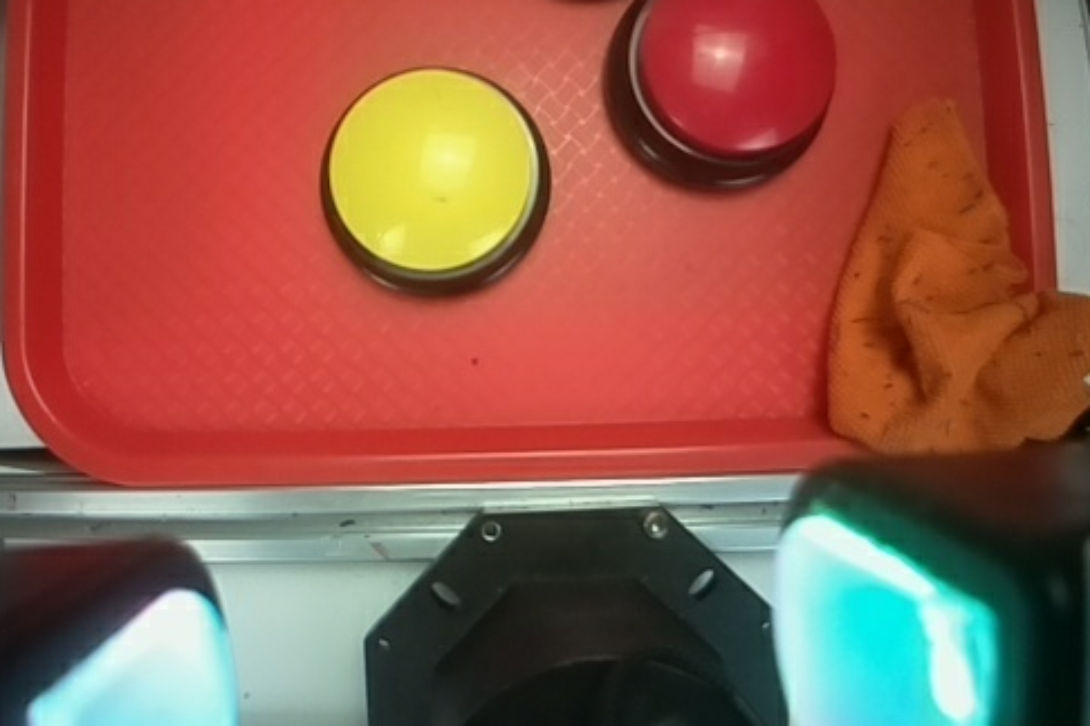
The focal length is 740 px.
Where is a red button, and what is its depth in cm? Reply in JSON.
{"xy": [736, 59], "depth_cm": 25.4}
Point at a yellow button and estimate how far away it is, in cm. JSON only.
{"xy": [431, 175], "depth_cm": 25.1}
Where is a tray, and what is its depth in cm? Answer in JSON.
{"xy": [119, 395], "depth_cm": 28.3}
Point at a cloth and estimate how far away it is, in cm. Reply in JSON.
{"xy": [938, 317], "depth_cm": 26.3}
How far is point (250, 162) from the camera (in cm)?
28.7
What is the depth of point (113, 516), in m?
0.279
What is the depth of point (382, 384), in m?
0.284
